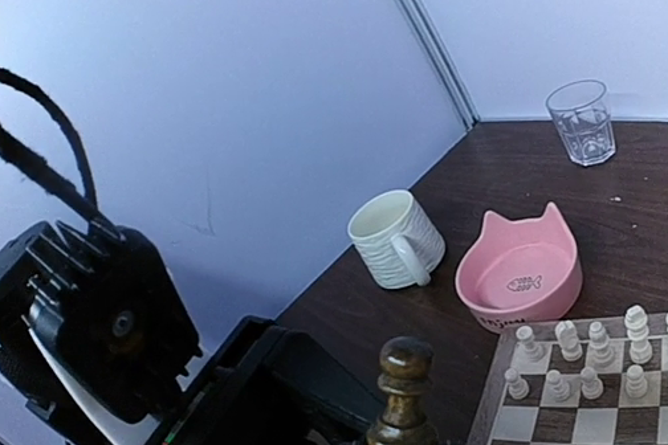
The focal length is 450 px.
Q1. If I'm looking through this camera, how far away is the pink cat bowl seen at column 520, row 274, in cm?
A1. 45.5

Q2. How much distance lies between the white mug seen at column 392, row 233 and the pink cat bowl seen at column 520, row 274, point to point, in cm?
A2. 14.8

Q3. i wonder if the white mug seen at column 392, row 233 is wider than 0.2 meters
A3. no

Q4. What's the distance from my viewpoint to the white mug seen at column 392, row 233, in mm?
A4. 507

